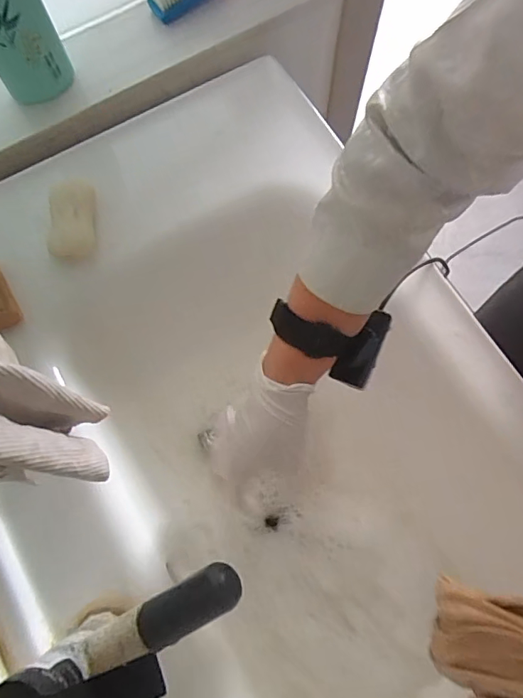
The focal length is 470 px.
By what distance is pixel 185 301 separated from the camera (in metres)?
0.532

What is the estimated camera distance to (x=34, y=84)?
49.7 centimetres

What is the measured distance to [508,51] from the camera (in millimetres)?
210

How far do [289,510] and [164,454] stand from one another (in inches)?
6.16

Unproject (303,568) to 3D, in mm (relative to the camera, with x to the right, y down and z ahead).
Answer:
(46, 241, 517)

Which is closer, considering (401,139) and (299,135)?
(401,139)

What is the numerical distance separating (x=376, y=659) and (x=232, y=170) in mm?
533

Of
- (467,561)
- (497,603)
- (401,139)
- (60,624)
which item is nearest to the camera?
(401,139)

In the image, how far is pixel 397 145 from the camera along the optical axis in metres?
0.284

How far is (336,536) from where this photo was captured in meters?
0.524

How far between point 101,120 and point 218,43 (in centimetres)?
16.1

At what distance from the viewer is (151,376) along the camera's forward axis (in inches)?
21.27

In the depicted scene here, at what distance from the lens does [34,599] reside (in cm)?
38.9

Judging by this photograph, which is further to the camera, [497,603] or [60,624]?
[60,624]

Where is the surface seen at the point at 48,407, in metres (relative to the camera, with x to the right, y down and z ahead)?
(-0.138, 0.038, 0.305)

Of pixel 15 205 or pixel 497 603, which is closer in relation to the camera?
pixel 497 603

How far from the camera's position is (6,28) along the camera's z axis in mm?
438

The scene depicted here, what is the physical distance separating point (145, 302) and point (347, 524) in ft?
1.093

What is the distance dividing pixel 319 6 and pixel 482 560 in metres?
0.653

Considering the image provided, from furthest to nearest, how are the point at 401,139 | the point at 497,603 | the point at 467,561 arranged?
the point at 467,561 > the point at 497,603 > the point at 401,139

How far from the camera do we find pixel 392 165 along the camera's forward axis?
0.945ft

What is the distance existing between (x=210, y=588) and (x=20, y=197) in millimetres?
439

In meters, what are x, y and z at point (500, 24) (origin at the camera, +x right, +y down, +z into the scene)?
(0.106, -0.143, 0.208)
